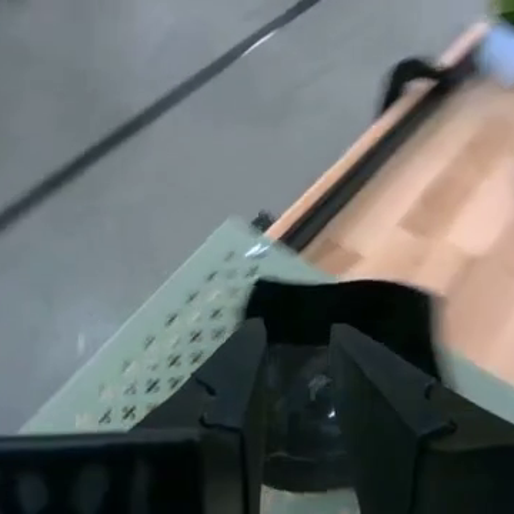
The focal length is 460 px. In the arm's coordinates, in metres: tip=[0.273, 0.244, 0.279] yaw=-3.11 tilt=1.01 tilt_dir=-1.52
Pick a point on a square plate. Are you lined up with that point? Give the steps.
Square plate: pixel (364, 317)
Going straight down, the gripper lands at: (293, 453)
Offset right in the image ≈ 0.035 m
Offset up in the image ≈ 0.058 m
Image right, in the arm's axes = (cos(yaw), sin(yaw)) = (cos(-3.11), sin(-3.11)) = (-1.000, -0.032)
Image up, in the arm's axes = (-sin(yaw), cos(yaw)) = (0.032, -1.000)
Move = offset right · image right + offset up · image up = 0.035 · (-1.000, -0.032) + 0.058 · (0.032, -1.000) = (-0.033, -0.059) m
New position = tip + move = (0.273, 0.244) + (-0.033, -0.059) = (0.240, 0.185) m
Distance to move = √((-0.033)² + (-0.059)²) = 0.068 m
Lined up (within 0.02 m)? 0.068 ≥ 0.02, so no
